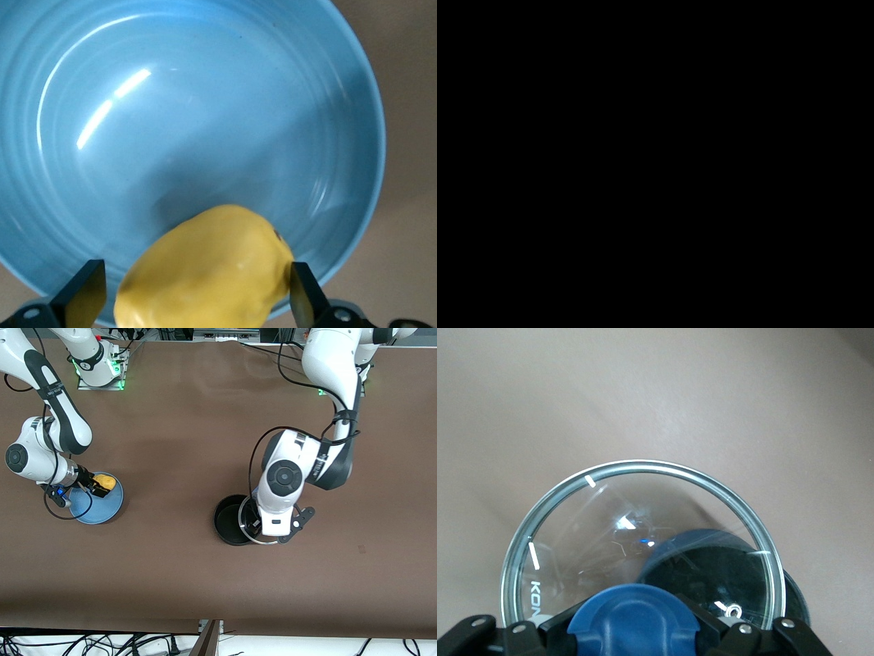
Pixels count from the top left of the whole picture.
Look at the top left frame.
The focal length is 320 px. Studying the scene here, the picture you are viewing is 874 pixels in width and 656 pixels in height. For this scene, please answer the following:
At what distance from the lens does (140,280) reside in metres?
0.137

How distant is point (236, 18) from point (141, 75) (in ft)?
0.174

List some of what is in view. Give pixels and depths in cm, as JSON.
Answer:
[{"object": "potato", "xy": [204, 282], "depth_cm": 13.2}, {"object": "blue plate", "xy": [163, 79], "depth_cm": 15.3}]

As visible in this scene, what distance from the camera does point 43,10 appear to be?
0.136m

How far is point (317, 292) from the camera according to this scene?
0.121m

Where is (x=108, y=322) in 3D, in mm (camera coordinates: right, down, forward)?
(-61, 87, 178)

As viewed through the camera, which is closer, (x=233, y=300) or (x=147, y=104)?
(x=233, y=300)

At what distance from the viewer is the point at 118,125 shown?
0.532 feet

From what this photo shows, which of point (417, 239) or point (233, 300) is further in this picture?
point (417, 239)

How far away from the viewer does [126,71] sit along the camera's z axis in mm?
154

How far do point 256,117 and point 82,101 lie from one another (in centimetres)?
8.8

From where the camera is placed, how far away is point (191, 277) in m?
0.133

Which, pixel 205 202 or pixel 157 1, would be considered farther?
pixel 205 202

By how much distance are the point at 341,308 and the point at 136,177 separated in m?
0.112

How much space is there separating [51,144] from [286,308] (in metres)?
0.151

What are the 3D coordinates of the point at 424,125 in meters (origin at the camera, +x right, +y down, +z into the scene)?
(0.100, -0.019, 0.152)

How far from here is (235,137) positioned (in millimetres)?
157

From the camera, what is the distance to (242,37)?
144 millimetres
